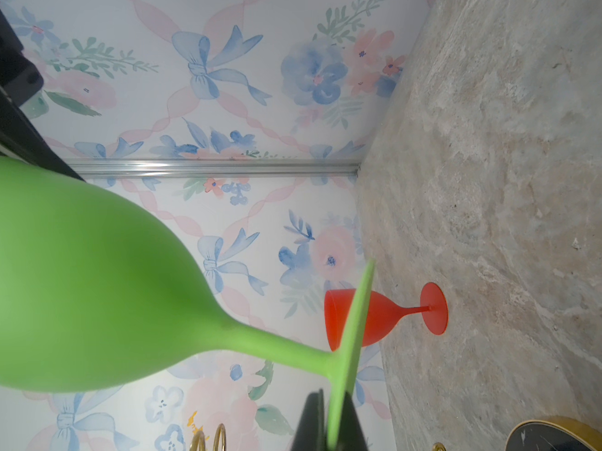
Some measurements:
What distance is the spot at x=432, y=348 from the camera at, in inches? 18.3
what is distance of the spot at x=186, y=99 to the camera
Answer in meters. 0.655
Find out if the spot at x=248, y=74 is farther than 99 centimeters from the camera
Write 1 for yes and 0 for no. 0
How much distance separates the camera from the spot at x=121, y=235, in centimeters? 11.6
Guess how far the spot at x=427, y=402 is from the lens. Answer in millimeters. 483
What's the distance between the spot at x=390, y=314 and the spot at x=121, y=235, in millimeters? 380
